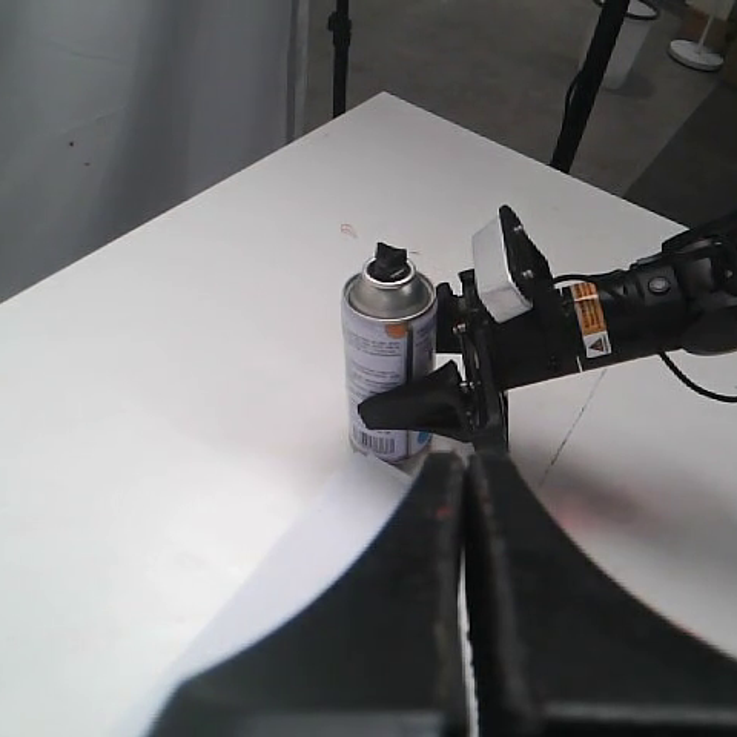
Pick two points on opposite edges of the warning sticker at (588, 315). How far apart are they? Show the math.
Actual size ≈ 4.3 cm
Opposite edges: (578, 282), (601, 355)
Size in the image = √((601 - 578)² + (355 - 282)²) = 77 px
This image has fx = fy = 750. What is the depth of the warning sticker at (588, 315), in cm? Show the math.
Distance = focal length × actual size / size in the image = 750 × 4.3 / 77 = 41.9 cm
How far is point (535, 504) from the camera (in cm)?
9.7
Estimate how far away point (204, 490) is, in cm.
49.0
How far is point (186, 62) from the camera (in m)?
1.025
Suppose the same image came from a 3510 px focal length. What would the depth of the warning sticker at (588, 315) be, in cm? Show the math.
Distance = focal length × actual size / size in the image = 3510 × 4.3 / 77 = 196.0 cm
